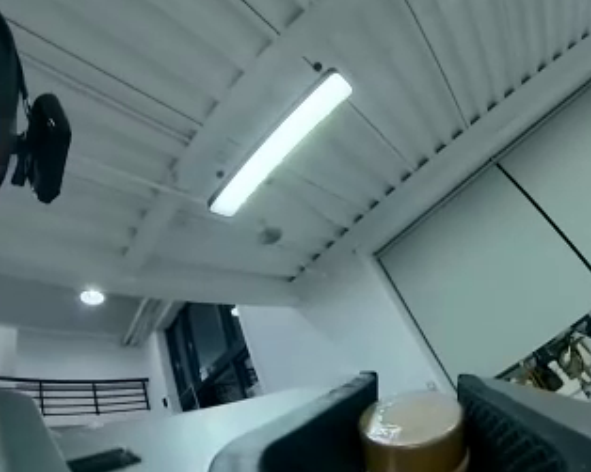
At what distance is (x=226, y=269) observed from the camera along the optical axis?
10.474ft

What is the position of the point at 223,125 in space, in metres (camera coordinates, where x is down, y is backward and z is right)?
(-0.665, -1.786, -0.469)

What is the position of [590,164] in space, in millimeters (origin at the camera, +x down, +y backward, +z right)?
(-727, -1624, 2637)

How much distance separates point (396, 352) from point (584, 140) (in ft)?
9.639

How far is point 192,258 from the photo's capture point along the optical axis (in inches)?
113.50

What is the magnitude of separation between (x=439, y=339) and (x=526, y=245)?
1.285m

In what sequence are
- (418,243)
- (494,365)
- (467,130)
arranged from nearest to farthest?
1. (494,365)
2. (467,130)
3. (418,243)

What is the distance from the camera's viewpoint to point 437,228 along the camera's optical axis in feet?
8.962

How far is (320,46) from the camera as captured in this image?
1605 millimetres

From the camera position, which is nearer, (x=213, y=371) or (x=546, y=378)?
(x=546, y=378)

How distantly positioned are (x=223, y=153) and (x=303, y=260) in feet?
5.918

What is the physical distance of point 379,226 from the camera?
9.793ft

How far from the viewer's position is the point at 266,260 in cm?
326.9

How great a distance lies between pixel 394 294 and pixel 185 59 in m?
2.675

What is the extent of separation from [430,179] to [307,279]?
6.341 feet

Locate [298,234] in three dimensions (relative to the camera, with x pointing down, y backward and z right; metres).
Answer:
(-0.019, -3.087, 0.026)

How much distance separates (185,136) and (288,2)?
1024 millimetres

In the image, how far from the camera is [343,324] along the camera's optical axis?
10.283 ft

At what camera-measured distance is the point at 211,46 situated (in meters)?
1.503

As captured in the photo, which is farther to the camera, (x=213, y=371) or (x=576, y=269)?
(x=213, y=371)

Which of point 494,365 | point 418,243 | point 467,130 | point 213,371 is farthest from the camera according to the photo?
point 213,371

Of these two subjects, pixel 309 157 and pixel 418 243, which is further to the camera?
pixel 418 243

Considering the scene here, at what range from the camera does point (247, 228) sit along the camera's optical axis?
279.0 centimetres
